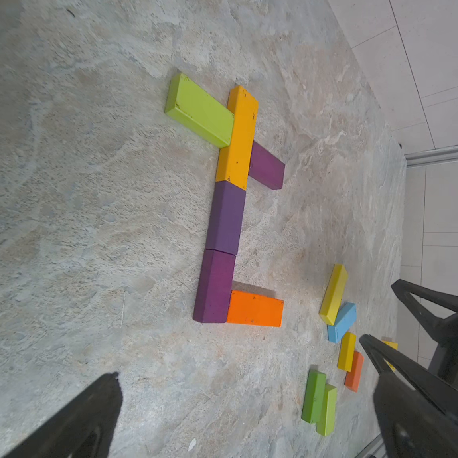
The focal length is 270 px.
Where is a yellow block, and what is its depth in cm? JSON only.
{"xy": [242, 104], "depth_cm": 25.7}
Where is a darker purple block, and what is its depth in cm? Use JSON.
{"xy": [224, 231], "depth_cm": 24.0}
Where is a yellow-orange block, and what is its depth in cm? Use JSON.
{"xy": [349, 339], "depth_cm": 45.1}
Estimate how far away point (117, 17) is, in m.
0.184
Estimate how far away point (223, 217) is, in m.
0.241
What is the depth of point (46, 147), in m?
0.155
